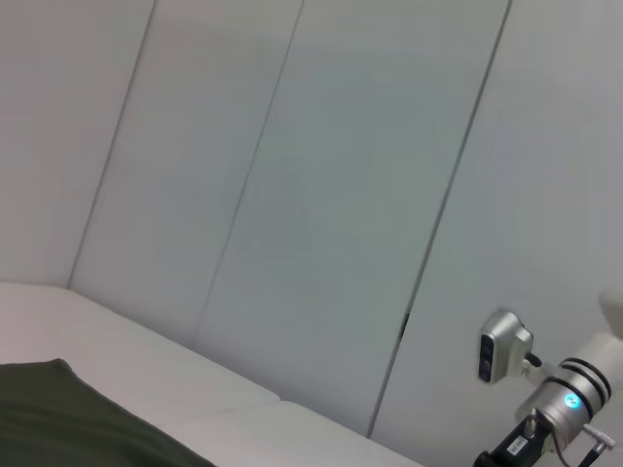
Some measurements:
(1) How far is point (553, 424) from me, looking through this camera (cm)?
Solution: 57.1
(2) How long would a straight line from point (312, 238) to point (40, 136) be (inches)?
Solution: 21.0
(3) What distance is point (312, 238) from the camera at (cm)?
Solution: 98.5
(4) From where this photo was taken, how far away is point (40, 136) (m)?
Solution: 1.082
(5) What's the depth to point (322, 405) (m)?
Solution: 0.936
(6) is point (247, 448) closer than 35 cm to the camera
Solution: no
